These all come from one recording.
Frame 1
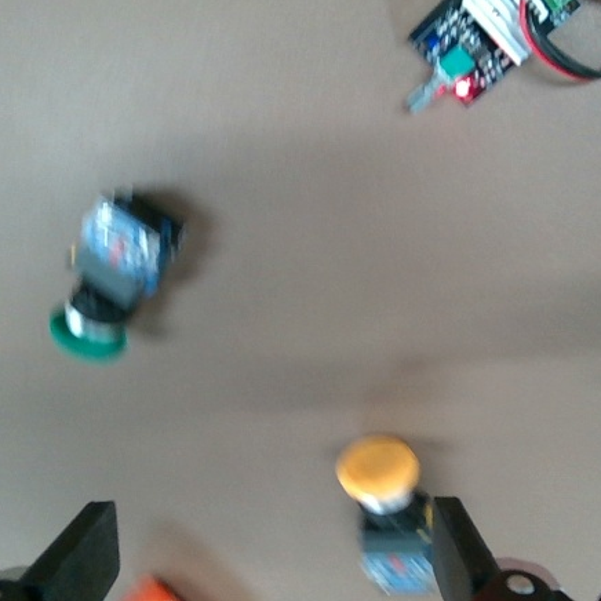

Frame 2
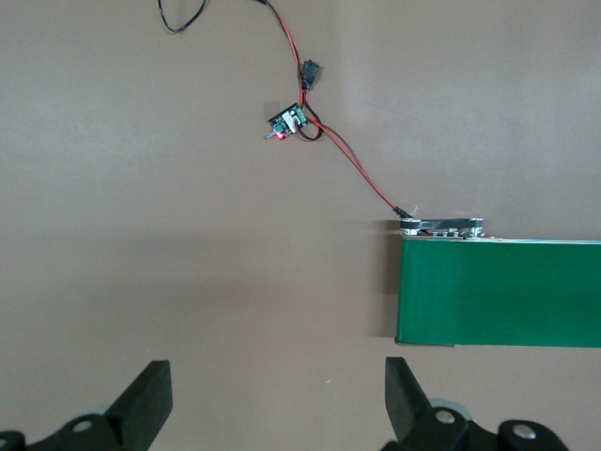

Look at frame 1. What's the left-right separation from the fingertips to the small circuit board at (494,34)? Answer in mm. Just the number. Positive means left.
-75
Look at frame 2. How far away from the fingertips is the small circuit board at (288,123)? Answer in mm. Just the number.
430
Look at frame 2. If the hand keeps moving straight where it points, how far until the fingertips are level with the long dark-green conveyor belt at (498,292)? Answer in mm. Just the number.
328
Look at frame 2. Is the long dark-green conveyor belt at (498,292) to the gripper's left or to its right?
right
